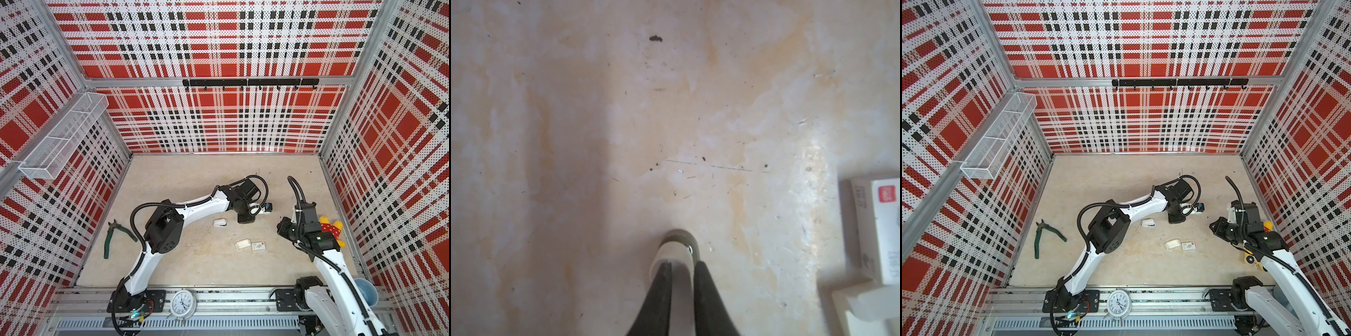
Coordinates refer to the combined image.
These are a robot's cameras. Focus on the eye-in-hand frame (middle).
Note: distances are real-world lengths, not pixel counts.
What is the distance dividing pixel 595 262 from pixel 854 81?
0.208 m

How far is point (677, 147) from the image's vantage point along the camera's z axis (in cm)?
13.1

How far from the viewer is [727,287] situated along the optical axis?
0.422ft

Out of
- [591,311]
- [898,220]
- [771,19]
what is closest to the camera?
[898,220]

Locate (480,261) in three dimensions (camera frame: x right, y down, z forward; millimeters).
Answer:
(-155, 70, 159)

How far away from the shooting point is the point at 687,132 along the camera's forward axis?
5.08 inches

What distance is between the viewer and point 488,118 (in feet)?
0.502

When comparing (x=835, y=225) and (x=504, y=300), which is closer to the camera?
(x=835, y=225)

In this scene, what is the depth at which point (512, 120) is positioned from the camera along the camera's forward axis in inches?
5.90

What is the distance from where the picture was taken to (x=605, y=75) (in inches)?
5.39

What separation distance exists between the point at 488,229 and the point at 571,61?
13.9 centimetres

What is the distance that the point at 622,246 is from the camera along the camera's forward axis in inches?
5.49

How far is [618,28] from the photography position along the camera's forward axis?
134 millimetres

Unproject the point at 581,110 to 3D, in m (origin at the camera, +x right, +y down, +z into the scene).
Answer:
(-0.068, -0.039, 0.141)

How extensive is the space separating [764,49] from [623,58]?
0.095m

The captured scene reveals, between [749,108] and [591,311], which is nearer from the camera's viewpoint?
[749,108]

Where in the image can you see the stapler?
[672, 249]

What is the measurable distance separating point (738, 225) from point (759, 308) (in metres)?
0.054
